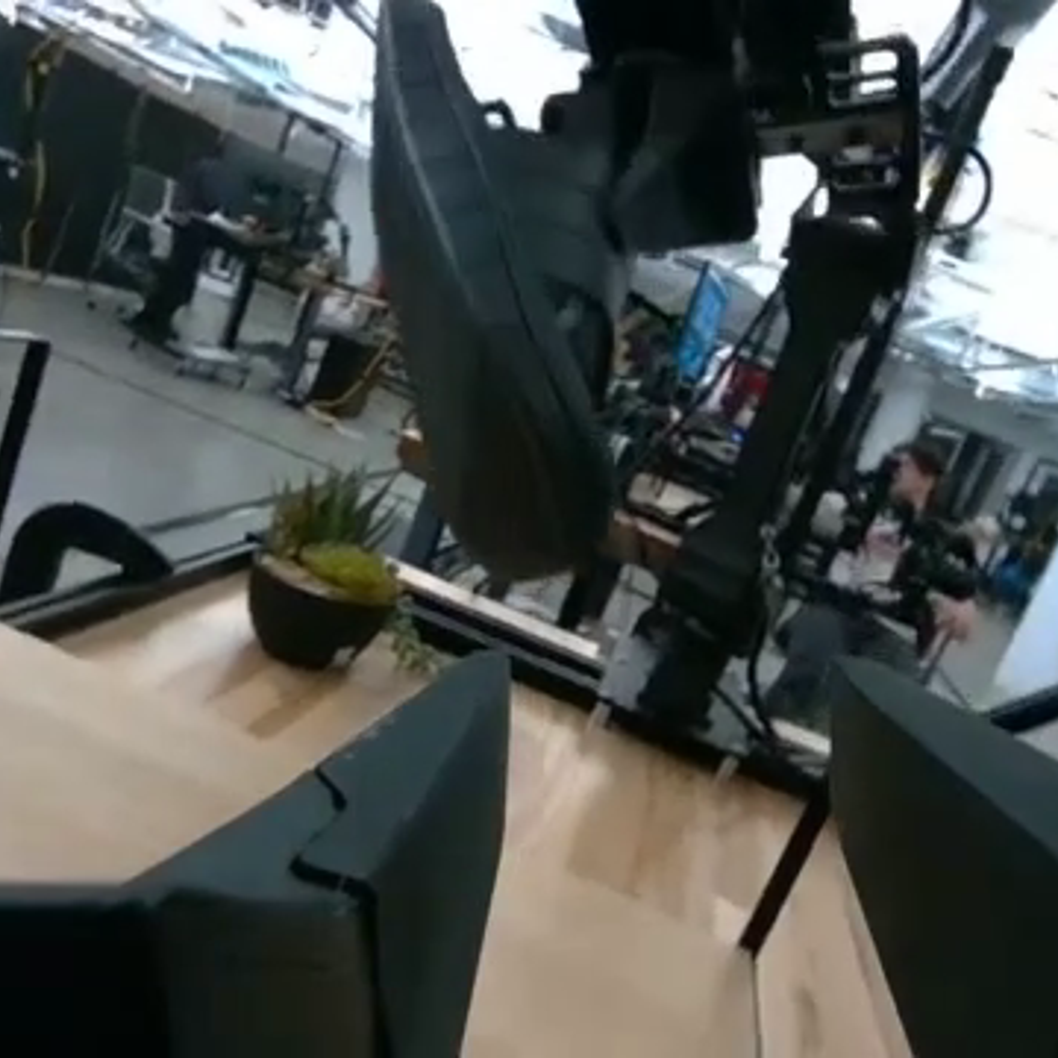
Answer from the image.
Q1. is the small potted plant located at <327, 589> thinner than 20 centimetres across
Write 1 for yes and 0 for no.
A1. 1

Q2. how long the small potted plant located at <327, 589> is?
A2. About 13.3 centimetres.

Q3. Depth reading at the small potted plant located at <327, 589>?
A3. It's about 63.0 centimetres away.

